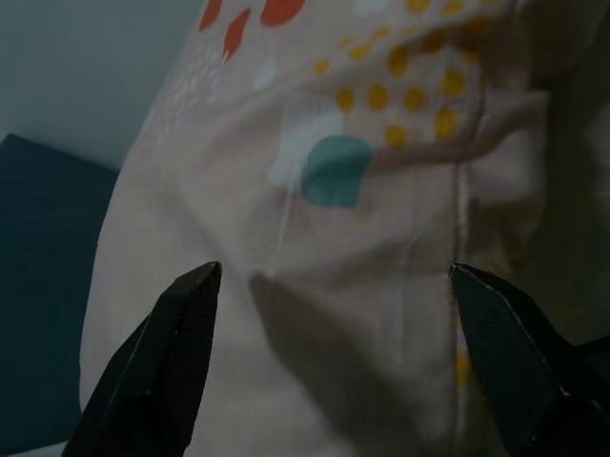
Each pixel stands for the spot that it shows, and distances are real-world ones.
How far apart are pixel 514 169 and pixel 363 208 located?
0.163ft

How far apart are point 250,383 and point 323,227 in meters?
0.060

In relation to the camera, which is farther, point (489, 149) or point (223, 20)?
point (223, 20)

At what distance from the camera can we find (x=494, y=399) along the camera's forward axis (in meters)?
0.086

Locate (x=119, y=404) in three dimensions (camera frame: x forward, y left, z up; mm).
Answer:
(64, 31, -30)

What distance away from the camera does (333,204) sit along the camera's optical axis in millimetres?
123

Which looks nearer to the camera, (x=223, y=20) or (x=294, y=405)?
(x=294, y=405)

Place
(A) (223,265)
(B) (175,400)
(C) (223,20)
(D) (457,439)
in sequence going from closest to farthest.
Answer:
(B) (175,400) → (D) (457,439) → (A) (223,265) → (C) (223,20)

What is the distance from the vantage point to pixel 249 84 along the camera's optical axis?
0.159 m

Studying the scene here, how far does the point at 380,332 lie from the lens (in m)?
0.115

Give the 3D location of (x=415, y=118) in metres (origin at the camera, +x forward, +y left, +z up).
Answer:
(0.118, -0.033, 0.033)

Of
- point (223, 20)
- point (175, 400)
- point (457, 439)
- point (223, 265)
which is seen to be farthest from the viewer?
point (223, 20)

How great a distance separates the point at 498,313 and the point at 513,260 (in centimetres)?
4.1

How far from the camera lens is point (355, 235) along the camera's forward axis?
0.392 feet

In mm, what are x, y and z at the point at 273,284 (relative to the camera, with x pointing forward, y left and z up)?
(128, 11, -19)

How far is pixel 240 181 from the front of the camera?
0.143 meters

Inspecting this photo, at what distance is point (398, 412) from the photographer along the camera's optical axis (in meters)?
0.111

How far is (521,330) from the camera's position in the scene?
7.8 cm

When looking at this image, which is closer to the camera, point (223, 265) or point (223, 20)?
point (223, 265)

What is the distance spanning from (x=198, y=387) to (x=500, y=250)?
93 mm

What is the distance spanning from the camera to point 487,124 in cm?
11.9

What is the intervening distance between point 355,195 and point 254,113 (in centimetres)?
5.2

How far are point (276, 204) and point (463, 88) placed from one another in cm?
6.9
